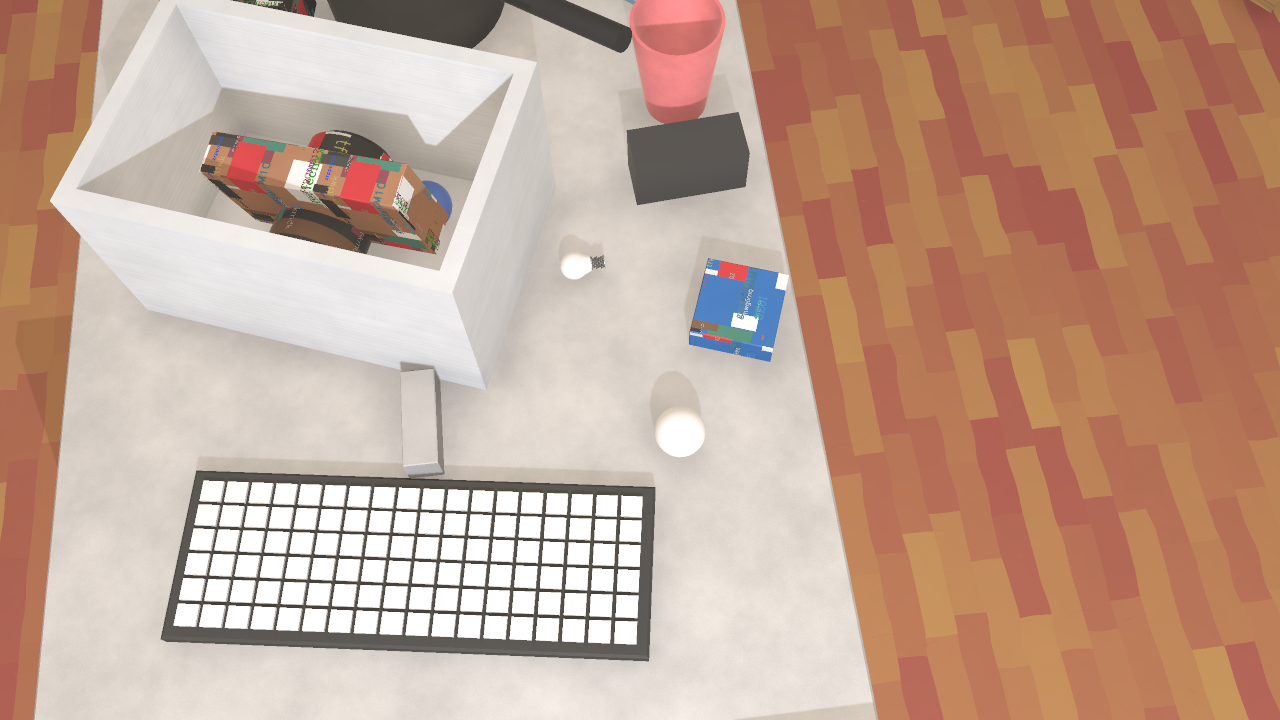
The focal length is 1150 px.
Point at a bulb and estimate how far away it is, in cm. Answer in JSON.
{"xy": [579, 264], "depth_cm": 95.4}
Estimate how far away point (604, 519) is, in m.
0.867
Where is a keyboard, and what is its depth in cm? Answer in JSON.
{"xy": [415, 566], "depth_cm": 85.5}
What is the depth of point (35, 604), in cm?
153.6
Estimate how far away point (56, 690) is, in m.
0.838
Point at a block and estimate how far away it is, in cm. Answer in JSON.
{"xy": [687, 158], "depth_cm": 95.9}
